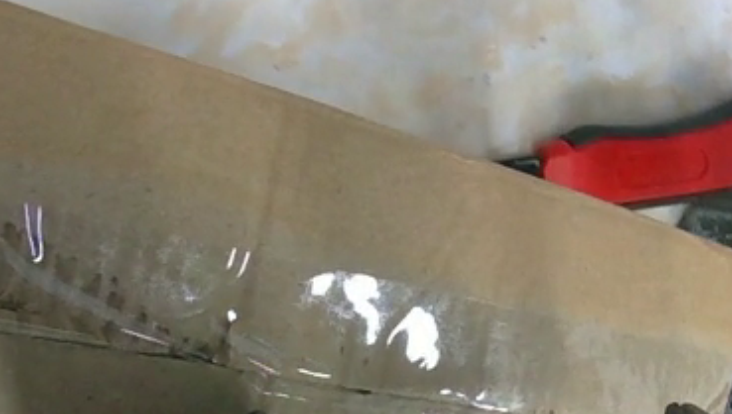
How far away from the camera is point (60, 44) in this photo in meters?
0.13

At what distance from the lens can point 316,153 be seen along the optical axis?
0.15 metres

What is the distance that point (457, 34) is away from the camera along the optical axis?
0.30 metres

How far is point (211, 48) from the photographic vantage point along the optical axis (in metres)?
0.27

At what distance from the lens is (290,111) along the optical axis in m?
0.14

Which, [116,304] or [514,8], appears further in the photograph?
[514,8]

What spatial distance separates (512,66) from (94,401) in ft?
0.71

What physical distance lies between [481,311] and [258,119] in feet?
0.17

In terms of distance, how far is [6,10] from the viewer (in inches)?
5.04

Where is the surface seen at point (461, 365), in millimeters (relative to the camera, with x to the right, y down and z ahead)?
(18, 30, 157)

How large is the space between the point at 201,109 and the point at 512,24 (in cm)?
19.4

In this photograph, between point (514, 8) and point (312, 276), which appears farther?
point (514, 8)

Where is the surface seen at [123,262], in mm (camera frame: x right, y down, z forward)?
(-36, 9, 133)

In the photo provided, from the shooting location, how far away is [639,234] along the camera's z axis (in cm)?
17.7

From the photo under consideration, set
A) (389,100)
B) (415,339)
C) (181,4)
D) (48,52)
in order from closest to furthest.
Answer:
(48,52), (415,339), (181,4), (389,100)

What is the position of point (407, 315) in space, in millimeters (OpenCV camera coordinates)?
(8, 20, 152)

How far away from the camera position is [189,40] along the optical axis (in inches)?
10.36

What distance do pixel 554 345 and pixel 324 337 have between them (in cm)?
4.9

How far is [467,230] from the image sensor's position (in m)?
0.16

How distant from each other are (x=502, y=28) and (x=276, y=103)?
18.1cm

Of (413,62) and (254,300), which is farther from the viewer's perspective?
(413,62)

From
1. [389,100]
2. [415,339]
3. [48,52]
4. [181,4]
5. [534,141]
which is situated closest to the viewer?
[48,52]
